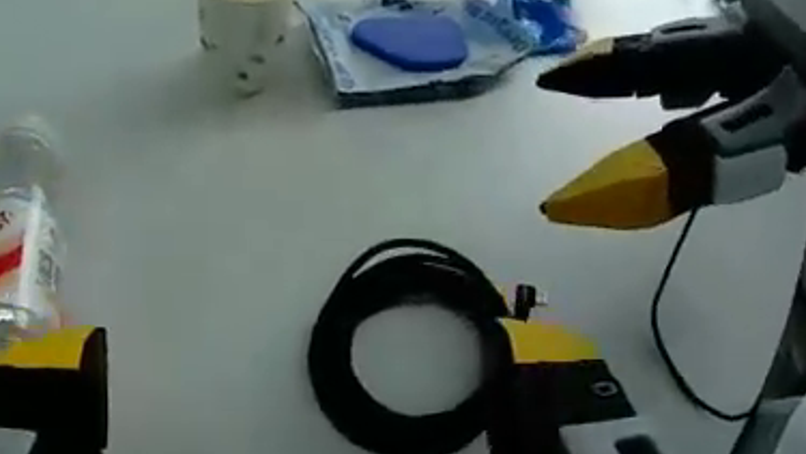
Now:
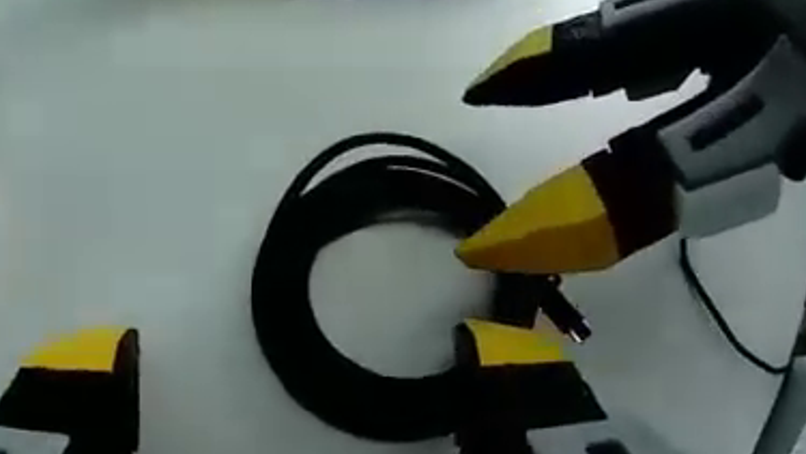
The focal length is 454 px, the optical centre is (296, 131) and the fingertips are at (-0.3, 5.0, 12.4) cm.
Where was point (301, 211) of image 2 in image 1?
[350, 292]
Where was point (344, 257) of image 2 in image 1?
[379, 329]
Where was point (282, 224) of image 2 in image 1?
[336, 301]
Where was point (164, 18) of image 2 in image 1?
[221, 131]
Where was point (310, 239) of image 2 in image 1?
[357, 313]
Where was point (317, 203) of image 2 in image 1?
[362, 286]
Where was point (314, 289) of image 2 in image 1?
[356, 353]
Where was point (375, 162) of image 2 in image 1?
[404, 260]
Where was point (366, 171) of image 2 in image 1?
[397, 267]
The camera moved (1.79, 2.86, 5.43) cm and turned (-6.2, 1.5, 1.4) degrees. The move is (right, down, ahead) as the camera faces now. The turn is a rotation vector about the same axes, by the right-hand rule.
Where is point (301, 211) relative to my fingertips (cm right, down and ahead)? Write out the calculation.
Same point in image 1: (350, 292)
Lens distortion: too large to triangulate
Depth by eye ≈ 15.6 cm
Right of the camera = (x - centre x) · depth / focal length = (301 - 296) · 15.6 / 454 = 0.2 cm
Down from the camera = (y - centre y) · depth / focal length = (211 - 131) · 15.6 / 454 = 2.7 cm
Offset = (right, down, depth) - fingertips = (0.2, 2.7, 15.6) - (-0.3, 5.0, 12.4) = (0.5, -2.3, 3.2) cm
Would closing now pinch that exact spot? no
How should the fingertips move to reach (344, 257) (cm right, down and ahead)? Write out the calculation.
Same point in image 1: (379, 329)
Lens distortion: too large to triangulate
Depth by eye ≈ 15.6 cm
Right of the camera ≈ 1.7 cm
Down from the camera ≈ 4.5 cm
Offset = (right, down, depth) - fingertips = (1.7, 4.5, 15.6) - (-0.3, 5.0, 12.4) = (2.0, -0.5, 3.2) cm
Would closing now pinch that exact spot? no
